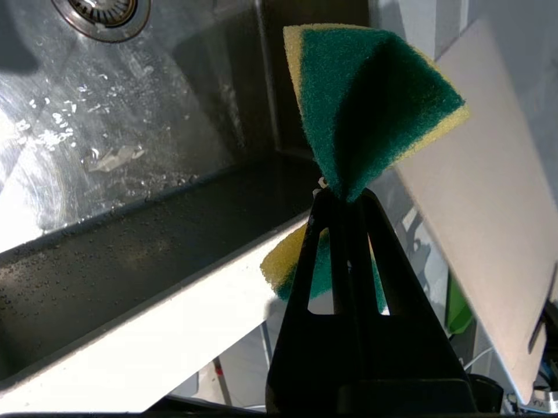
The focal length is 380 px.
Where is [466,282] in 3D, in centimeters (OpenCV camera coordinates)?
(17.9, 7.0, 34.5)

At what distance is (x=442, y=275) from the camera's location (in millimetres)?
823

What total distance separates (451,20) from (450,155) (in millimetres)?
371

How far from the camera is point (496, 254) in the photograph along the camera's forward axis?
1.255ft

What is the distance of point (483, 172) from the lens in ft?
1.203

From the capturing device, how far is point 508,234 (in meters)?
0.399

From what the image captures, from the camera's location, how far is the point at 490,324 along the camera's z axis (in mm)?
370

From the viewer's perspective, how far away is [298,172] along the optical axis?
60.8 cm

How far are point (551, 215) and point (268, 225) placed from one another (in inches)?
14.95

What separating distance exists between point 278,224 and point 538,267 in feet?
1.091

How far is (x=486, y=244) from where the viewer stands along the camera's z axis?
0.369 metres

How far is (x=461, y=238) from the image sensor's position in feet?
1.117

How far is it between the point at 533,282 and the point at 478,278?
0.456 feet

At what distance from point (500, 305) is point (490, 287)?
0.103 feet

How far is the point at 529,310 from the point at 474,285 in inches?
5.57

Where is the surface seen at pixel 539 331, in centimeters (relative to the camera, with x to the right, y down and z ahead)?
(32.3, 15.3, 43.8)

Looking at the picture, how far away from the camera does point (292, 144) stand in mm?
663

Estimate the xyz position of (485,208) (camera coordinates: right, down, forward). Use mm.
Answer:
(210, 0, 368)
